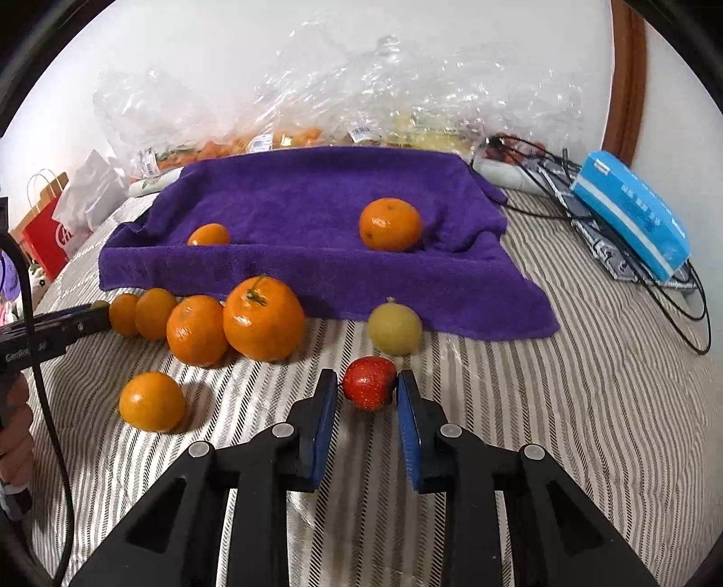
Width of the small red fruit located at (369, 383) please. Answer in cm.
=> 2.2
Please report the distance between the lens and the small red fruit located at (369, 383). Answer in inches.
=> 4.3
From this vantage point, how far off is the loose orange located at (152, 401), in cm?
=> 9.8
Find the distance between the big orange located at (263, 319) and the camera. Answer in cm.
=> 12.0
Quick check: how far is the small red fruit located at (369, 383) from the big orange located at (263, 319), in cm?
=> 5.5
